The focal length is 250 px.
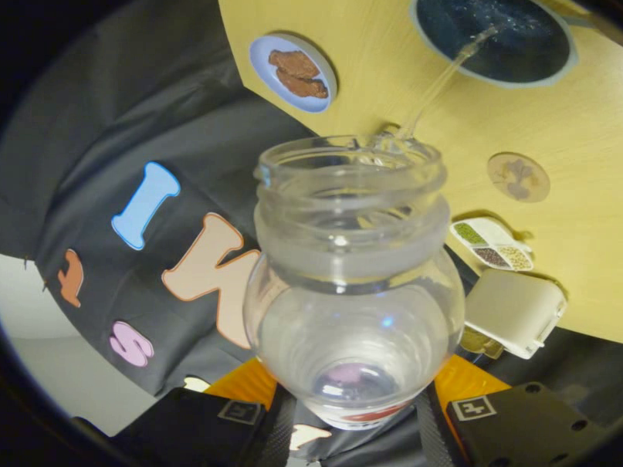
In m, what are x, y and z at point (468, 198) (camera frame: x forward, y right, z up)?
(0.377, 0.269, 0.074)

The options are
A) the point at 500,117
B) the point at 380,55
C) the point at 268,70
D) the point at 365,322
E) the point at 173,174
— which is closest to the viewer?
the point at 365,322

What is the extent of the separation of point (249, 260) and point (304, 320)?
620 mm

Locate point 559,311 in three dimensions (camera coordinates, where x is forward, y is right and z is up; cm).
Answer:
(25.6, 42.0, -15.6)

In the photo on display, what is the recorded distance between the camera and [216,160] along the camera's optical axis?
67.5 cm

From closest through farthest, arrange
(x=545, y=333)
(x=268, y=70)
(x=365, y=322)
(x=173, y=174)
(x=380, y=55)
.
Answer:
(x=365, y=322)
(x=380, y=55)
(x=545, y=333)
(x=268, y=70)
(x=173, y=174)

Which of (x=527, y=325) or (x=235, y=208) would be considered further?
(x=235, y=208)

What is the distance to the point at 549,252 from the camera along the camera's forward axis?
29.3cm

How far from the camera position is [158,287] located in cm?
67.9

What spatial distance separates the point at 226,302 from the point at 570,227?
794 millimetres

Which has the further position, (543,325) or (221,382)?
(543,325)

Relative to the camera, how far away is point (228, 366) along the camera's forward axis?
64.8cm

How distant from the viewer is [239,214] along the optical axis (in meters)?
0.68

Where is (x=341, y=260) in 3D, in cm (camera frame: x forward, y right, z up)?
(6.6, 0.8, -0.8)

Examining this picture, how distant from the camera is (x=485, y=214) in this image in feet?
1.23

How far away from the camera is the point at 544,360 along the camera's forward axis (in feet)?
1.47

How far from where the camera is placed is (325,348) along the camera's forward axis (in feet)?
0.23

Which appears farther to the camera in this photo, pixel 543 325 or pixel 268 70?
pixel 268 70

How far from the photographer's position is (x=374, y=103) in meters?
0.33

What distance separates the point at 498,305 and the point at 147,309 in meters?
0.96

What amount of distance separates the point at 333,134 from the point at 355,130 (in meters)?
0.09

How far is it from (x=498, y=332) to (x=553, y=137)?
14.26 inches

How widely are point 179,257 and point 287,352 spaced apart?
0.72m
